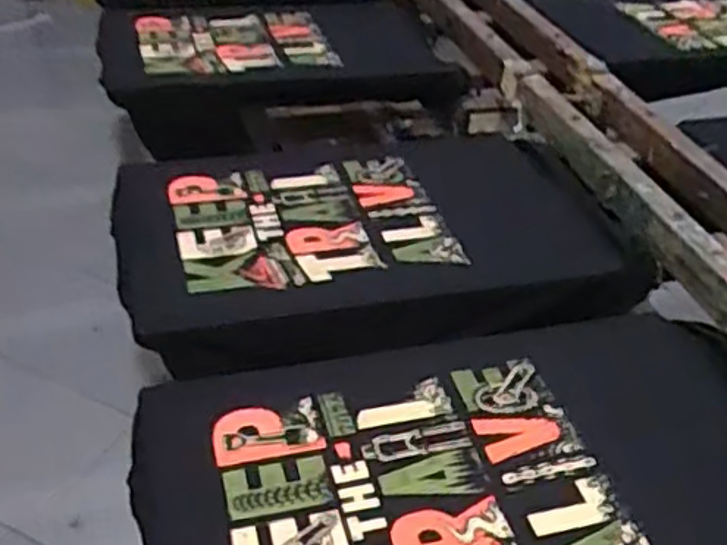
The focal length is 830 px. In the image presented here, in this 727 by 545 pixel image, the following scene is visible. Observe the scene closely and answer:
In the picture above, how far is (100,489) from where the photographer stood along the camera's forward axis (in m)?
1.91

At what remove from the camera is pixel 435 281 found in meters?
1.03

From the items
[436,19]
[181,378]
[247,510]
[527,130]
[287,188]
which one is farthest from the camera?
[436,19]

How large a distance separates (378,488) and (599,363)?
0.34 metres

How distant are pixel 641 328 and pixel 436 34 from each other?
46.77 inches

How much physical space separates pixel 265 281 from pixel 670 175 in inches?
27.37

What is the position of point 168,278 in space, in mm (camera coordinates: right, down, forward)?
(-233, 9, 1011)

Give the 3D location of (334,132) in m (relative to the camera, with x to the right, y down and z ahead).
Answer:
(-0.083, -0.402, 2.470)

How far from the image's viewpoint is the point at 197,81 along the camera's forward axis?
1.51m

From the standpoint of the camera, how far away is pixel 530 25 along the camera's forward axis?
194.4 cm

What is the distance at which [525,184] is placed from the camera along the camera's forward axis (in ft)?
4.17

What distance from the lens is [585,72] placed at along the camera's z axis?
60.15 inches

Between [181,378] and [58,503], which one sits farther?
[58,503]

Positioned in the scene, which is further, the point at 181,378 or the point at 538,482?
the point at 181,378

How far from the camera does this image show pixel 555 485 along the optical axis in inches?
29.88

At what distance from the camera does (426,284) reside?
1.03 metres

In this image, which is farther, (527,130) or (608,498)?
(527,130)

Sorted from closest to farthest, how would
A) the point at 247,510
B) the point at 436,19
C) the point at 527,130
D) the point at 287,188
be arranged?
the point at 247,510 < the point at 287,188 < the point at 527,130 < the point at 436,19

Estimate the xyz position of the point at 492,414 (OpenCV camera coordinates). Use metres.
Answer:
(0.133, 0.146, 0.836)

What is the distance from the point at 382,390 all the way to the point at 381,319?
0.13m

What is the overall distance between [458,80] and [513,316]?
74.5 cm

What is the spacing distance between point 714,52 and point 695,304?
87.2 centimetres

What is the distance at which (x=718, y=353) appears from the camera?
3.265 feet
